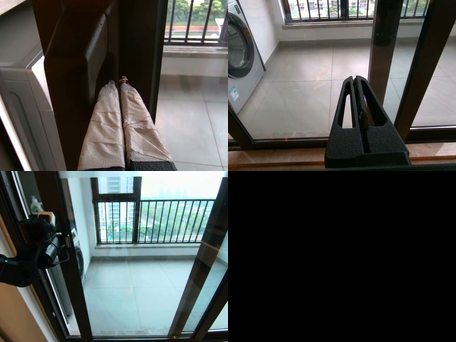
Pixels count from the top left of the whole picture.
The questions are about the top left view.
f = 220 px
Query: Is pixel [207, 107] nearer than 0.9 m to the camera or not? Write 1 for yes and 0 for no.
Result: 0
Query: Find the distance between pixel [206, 12] and the camera. A rough figure will do. Tell me briefly.
Result: Along the camera's viewing axis, pixel [206, 12] is 1.6 m out.
Query: In the actual world, pixel [179, 147] is how far from pixel [207, 107]? A rough figure will do. Tell me briefly.
Result: Going straight from pixel [179, 147] to pixel [207, 107] covers 0.4 m.
Query: What's the camera depth reading for pixel [179, 147]? A rough figure will do. Tell me briefly.
Result: In camera coordinates, pixel [179, 147] has a depth of 1.3 m.
Query: From where this photo was taken, how far away is pixel [21, 61]? A rough figure will do. Tell me briefly.
Result: Pixel [21, 61] is at a depth of 0.6 m.
